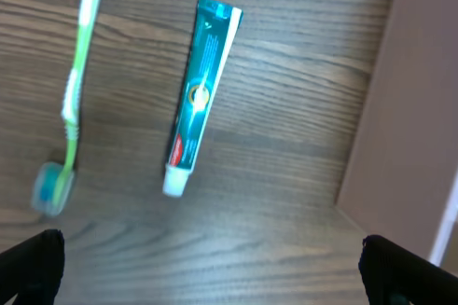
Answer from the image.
How far should I advance the hand so its fingertips are level with the teal toothpaste tube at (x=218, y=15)? Give it in meters. That'd be 0.162 meters.
How far must I translate sideways so my jaws align with the teal toothpaste tube? Give it in meters. Maybe 0.003 meters to the right.
If the end effector travels 0.07 meters straight along where it's pointed, does it stop short of the green toothbrush? Return a boolean. True
In the gripper's frame, where vertically is the teal toothpaste tube compared with the gripper's line of pointing? Give it in meters. Just 0.056 meters up.
left or right of the jaws: the green toothbrush My answer: left.
